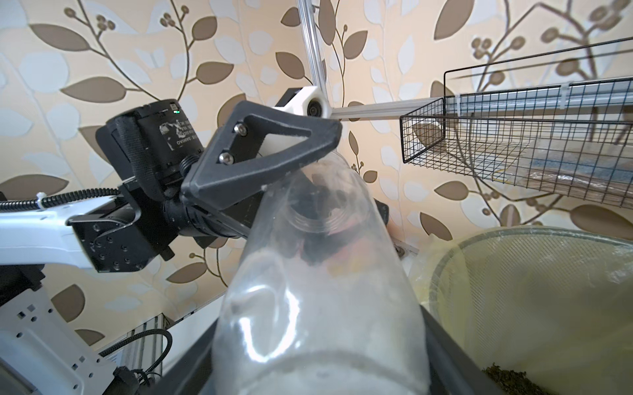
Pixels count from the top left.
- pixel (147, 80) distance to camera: 588 millimetres
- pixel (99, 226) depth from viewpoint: 214 millimetres
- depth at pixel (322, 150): 119 millimetres
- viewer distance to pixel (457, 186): 553 millimetres
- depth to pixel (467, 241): 293 millimetres
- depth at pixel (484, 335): 321 millimetres
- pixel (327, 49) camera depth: 768 millimetres
